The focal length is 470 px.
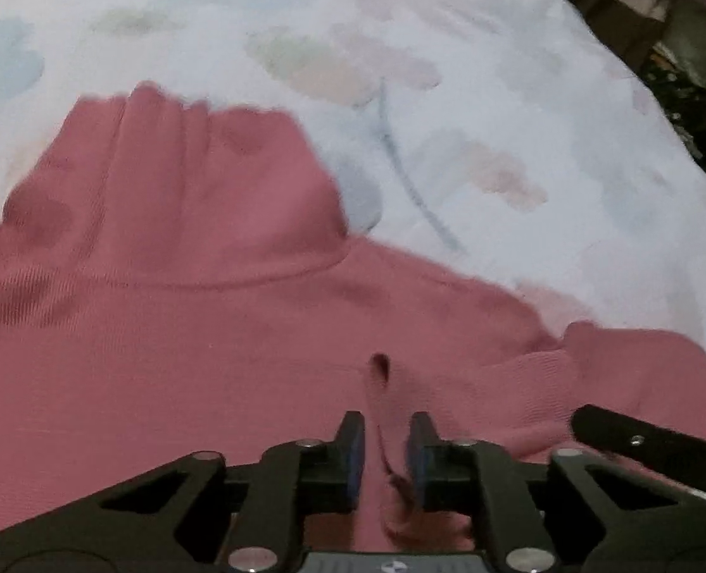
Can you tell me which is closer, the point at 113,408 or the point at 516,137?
the point at 113,408

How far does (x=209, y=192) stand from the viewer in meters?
0.228

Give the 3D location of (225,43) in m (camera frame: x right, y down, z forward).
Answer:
(-0.100, -0.184, 0.316)

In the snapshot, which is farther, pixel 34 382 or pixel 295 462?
pixel 34 382

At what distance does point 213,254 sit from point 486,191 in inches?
8.26

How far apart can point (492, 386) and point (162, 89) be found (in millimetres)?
244

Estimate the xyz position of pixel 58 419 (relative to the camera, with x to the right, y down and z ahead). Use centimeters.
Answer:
(-10.7, 4.6, 14.1)

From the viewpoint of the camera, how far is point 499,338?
0.801 ft

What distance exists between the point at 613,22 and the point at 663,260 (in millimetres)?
1259

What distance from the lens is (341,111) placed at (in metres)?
0.316

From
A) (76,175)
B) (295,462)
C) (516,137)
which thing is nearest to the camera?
(295,462)

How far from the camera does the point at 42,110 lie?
225 millimetres

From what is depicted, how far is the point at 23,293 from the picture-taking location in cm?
16.3

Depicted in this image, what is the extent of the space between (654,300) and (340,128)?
29.5 centimetres

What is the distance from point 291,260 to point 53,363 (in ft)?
0.386

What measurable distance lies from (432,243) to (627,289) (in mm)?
186

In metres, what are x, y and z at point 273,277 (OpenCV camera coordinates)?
(-0.036, -0.004, 0.212)

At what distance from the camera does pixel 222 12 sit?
34.3 centimetres

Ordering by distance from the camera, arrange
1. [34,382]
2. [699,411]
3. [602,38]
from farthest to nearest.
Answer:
[602,38] > [699,411] > [34,382]

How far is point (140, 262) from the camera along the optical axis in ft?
0.635

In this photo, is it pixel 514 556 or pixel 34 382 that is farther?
pixel 34 382

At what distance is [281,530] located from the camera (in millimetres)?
67

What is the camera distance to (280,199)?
239mm
